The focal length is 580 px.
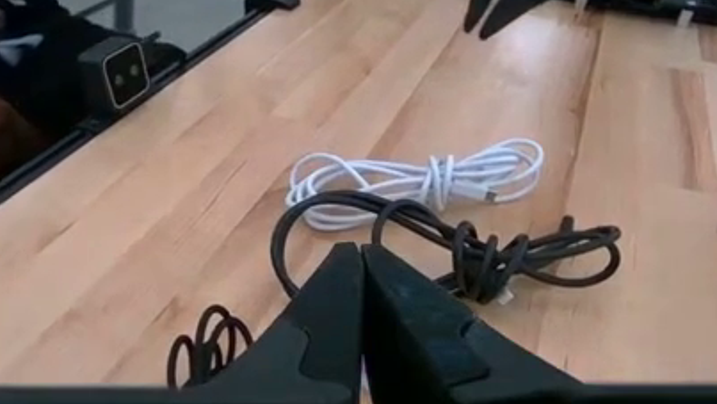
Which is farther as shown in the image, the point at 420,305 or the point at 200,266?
the point at 200,266

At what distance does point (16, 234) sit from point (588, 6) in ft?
2.059

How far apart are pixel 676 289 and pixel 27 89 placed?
0.477m

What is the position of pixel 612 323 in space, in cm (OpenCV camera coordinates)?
(13.4, 6.3, 32.1)

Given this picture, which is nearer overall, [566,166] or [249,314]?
[249,314]

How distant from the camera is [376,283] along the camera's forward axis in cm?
8.9

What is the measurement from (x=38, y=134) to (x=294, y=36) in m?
0.256

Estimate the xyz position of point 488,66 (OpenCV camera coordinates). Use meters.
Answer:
(0.119, -0.125, 0.538)

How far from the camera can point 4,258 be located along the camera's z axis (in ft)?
1.033

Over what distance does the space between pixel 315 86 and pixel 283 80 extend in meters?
0.029

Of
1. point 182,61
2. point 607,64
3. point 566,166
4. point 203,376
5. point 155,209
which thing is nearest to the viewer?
point 203,376

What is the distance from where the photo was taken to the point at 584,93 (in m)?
0.510

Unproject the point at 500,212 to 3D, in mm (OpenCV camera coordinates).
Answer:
(91, 6, 382)

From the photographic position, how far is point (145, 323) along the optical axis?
0.293 meters

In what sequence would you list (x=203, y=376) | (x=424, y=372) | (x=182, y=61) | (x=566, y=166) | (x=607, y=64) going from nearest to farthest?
(x=424, y=372), (x=203, y=376), (x=566, y=166), (x=182, y=61), (x=607, y=64)

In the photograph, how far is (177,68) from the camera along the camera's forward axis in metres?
0.495

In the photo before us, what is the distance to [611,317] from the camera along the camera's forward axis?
32.4cm

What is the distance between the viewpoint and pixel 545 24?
62.3 centimetres

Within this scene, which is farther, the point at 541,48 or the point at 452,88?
the point at 541,48

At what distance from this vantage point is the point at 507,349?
0.228 feet

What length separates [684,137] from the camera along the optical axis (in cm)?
46.7

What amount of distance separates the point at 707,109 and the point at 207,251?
1.414 ft

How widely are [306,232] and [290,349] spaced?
0.951ft
